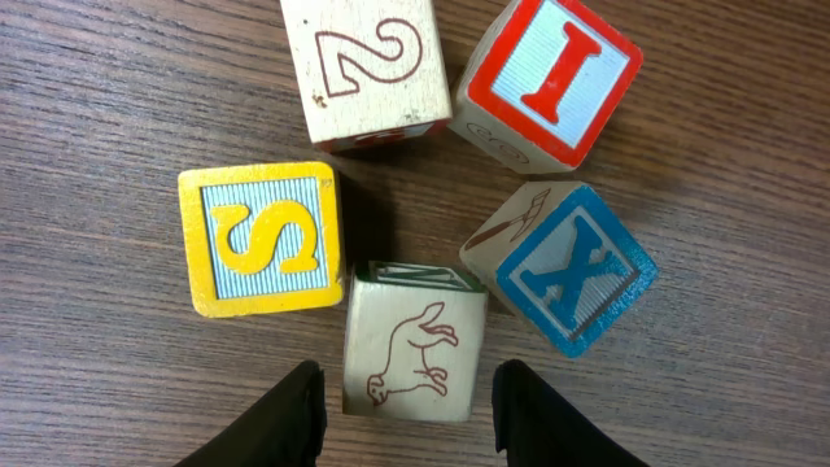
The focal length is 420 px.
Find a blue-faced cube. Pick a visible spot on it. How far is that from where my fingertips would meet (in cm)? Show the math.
Where the fingertips would meet: pixel (413, 383), depth ≈ 9.5 cm
Blue-faced cube: pixel (554, 254), depth ≈ 9.2 cm
Ahead = object depth - fingertip depth = 9.2 - 9.5 = -0.3 cm
Right of the fingertips ≈ 3.1 cm
Down from the fingertips ≈ -2.9 cm
Straight-line distance = sqrt(ahead^2 + right^2 + down^2) = sqrt((-0.3)^2 + 3.1^2 + (-2.9)^2) = 4.3 cm
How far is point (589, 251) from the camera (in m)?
0.093
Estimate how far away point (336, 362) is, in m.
0.119
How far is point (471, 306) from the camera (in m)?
0.092
